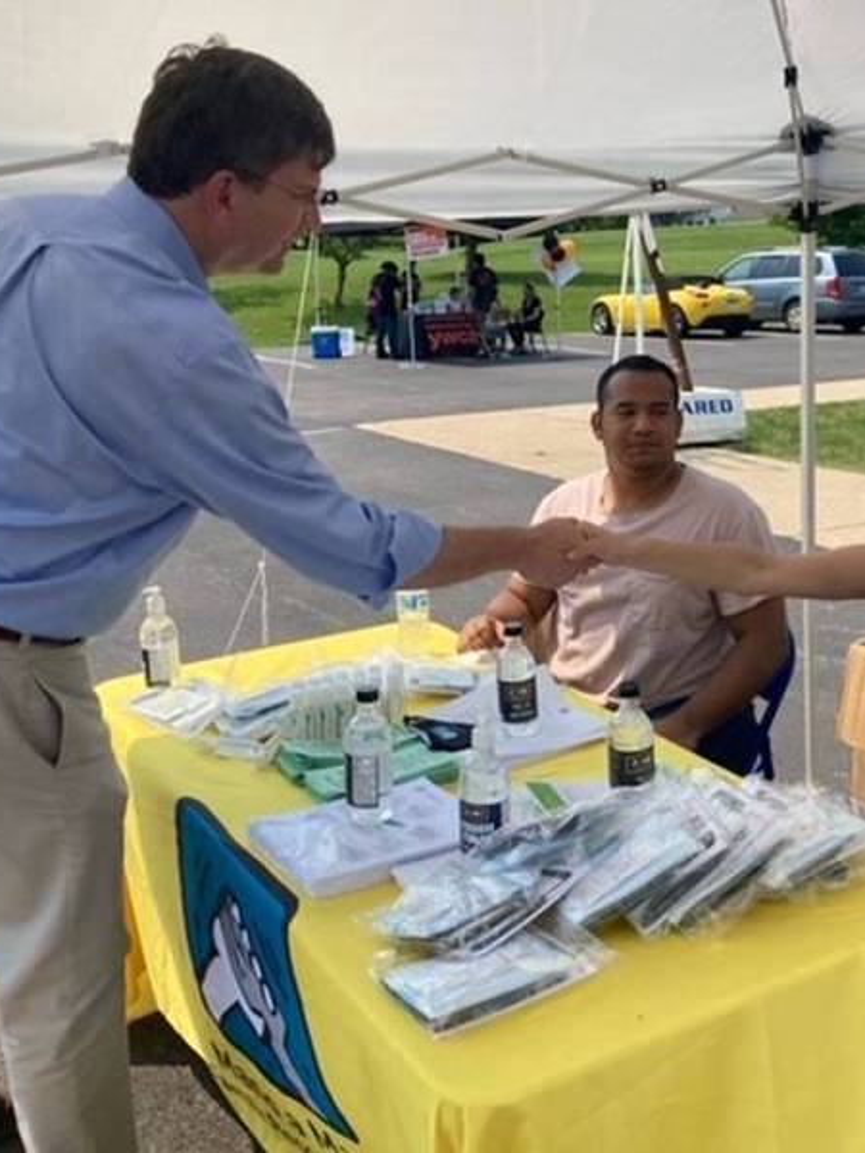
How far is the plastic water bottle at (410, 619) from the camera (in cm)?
353.3
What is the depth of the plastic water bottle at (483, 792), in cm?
204.7
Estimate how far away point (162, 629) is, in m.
3.141
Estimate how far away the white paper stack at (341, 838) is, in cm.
211.1
